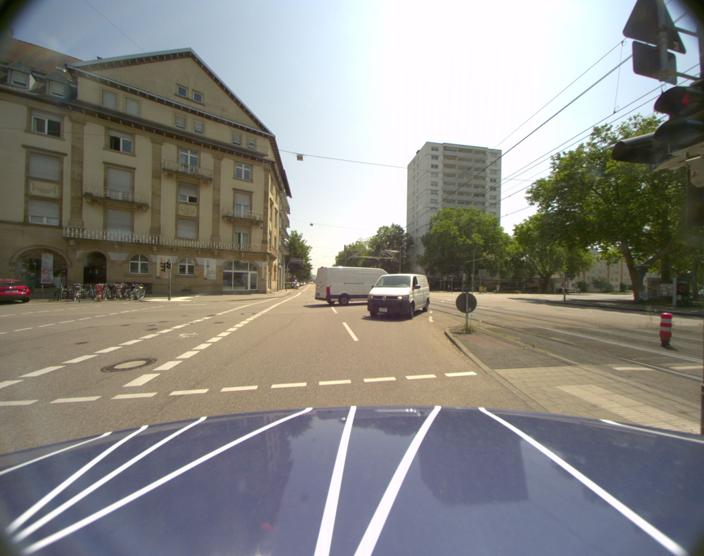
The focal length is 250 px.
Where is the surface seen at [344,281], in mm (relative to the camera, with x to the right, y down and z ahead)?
(-508, 232, 16126)

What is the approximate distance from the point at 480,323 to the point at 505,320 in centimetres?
167

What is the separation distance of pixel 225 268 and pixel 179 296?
5257mm

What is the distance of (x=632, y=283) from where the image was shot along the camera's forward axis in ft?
85.8

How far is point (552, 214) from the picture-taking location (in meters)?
31.6

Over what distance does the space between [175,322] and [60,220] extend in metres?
20.4

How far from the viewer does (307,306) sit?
16.7 meters

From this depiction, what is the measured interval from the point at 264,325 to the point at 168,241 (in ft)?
69.2

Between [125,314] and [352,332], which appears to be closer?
[352,332]

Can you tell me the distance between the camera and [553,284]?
72.9m

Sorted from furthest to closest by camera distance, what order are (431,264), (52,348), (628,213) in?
(431,264)
(628,213)
(52,348)

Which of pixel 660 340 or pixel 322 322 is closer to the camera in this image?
pixel 660 340

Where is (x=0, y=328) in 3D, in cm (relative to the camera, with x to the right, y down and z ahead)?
(-1253, 180, 893)

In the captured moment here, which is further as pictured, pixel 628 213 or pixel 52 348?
pixel 628 213

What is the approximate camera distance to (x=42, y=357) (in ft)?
18.9

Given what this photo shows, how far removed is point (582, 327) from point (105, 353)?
15.4 metres

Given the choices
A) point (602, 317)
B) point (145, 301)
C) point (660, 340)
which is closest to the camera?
point (660, 340)

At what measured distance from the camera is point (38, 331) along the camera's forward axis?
8552 mm

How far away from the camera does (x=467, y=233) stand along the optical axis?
58.7m

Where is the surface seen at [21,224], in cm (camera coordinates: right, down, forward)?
(-2513, -404, 1920)

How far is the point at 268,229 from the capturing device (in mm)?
29137

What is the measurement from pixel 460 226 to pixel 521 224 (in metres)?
30.2

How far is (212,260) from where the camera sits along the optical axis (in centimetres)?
2606
